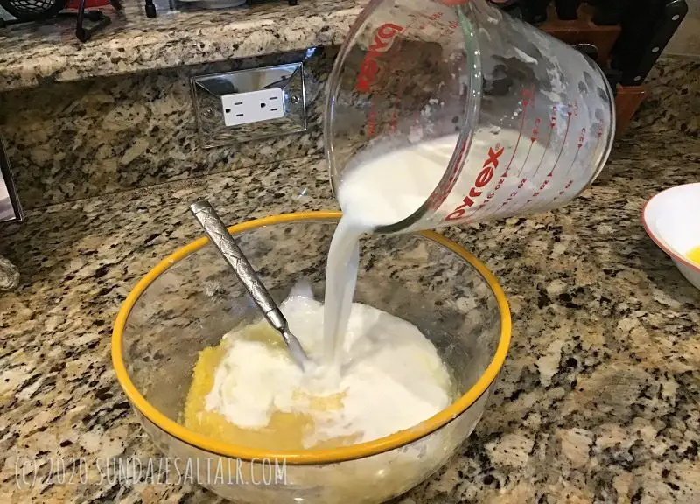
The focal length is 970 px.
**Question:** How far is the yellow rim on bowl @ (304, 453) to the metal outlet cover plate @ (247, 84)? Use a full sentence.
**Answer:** As the crow flies, the yellow rim on bowl @ (304, 453) to the metal outlet cover plate @ (247, 84) is 44.9 cm.

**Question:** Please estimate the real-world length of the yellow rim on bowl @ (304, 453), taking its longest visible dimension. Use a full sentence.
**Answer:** Measured end to end, the yellow rim on bowl @ (304, 453) is approximately 23.8 cm.

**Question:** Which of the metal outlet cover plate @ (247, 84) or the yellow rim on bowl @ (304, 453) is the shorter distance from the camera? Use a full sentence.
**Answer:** Of the metal outlet cover plate @ (247, 84) and the yellow rim on bowl @ (304, 453), the camera is closer to the yellow rim on bowl.

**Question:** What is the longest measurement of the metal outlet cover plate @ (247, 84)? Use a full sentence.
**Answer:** The estimate for the length of the metal outlet cover plate @ (247, 84) is 10.6 cm.

